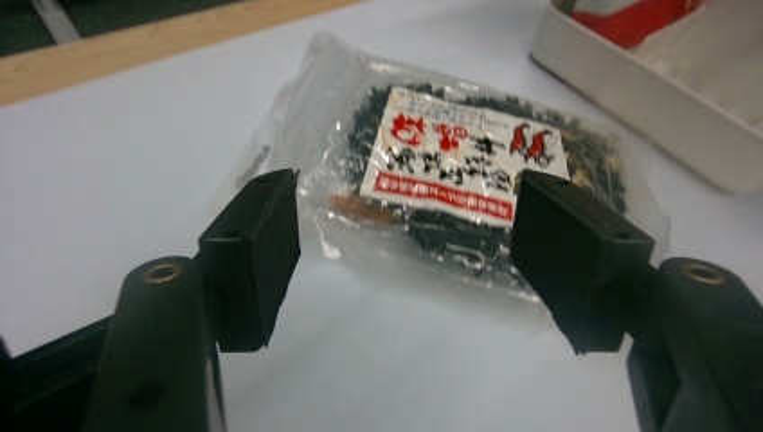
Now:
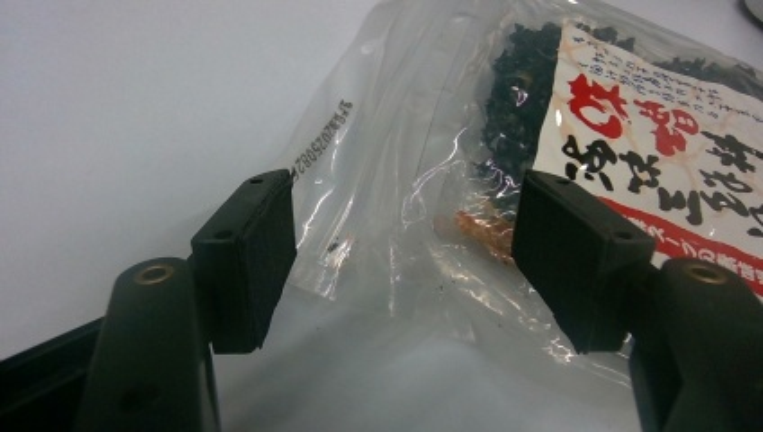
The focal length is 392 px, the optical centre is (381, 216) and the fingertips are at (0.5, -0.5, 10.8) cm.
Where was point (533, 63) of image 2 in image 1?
[377, 110]
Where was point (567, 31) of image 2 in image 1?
[394, 89]
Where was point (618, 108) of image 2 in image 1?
[420, 129]
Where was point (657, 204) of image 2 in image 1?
[438, 176]
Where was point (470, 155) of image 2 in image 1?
[334, 164]
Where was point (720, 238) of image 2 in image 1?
[470, 189]
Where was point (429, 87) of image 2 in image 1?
[310, 131]
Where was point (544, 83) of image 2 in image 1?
[379, 121]
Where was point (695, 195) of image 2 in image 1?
[460, 170]
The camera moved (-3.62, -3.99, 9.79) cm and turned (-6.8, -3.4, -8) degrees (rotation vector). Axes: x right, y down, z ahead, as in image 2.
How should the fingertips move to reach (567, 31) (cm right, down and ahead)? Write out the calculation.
Match in image 1: (394, 89)
Lens distortion: small
With the camera's turn undone = (394, 89) rotated by (6.8, 3.4, 8) degrees = (440, 40)
Shift in x = 440 - 567 = -127 px
Pixels from centre = 440 - 381 = 59 px
Depth = (focal length * move right - pixels from centre * move ahead) / shift = (392 * (-3.62) - 59 * 9.79) / (-127) = (-1419.04 - 577.61) / (-127) = -1996.65 / (-127) = 15.7 cm
Right of the camera = (x - centre x) * depth / focal length = (567 - 381) * 15.7 / 392 = 7.4 cm
Down from the camera = (y - centre y) * depth / focal length = (31 - 216) * 15.7 / 392 = -7.4 cm
From the fingertips = (right, down, depth) - fingertips = (7.4, -7.4, 15.7) - (0.5, -0.5, 10.8) = (6.9, -6.9, 4.9) cm
Between the fingers? no
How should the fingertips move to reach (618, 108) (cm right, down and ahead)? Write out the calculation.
Match in image 1: (420, 129)
Lens distortion: small
With the camera's turn undone = (420, 129) rotated by (6.8, 3.4, 8) degrees = (461, 86)
Shift in x = 461 - 618 = -157 px
Pixels from centre = 461 - 381 = 80 px
Depth = (focal length * move right - pixels from centre * move ahead) / shift = (392 * (-3.62) - 80 * 9.79) / (-157) = (-1419.04 - 783.2) / (-157) = -2202.24 / (-157) = 14.0 cm
Right of the camera = (x - centre x) * depth / focal length = (618 - 381) * 14.0 / 392 = 8.5 cm
Down from the camera = (y - centre y) * depth / focal length = (108 - 216) * 14.0 / 392 = -3.9 cm
From the fingertips = (right, down, depth) - fingertips = (8.5, -3.9, 14.0) - (0.5, -0.5, 10.8) = (8.0, -3.4, 3.2) cm
Between the fingers? no
